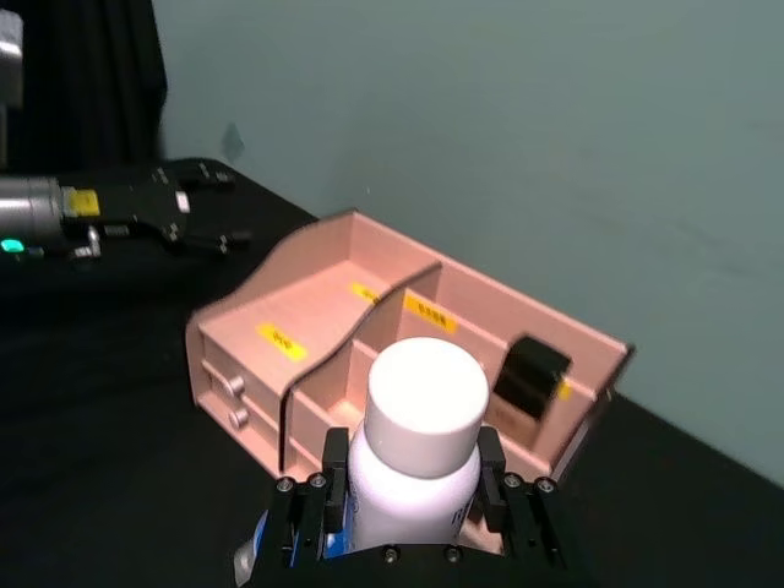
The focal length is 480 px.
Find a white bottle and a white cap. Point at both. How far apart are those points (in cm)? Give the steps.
White bottle: pixel (414, 453), depth ≈ 12.5 cm
White cap: pixel (429, 395), depth ≈ 12.8 cm
Difference across the image ≈ 1.5 cm
Depth difference = 12.8 − 12.5 = 0.3 cm
Straight-line distance = √(difference across the image² + depth difference²) = √(1.5² + 0.3²) = 1.5 cm
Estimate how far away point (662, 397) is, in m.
0.498
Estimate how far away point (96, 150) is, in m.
0.960
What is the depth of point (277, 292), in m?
0.431
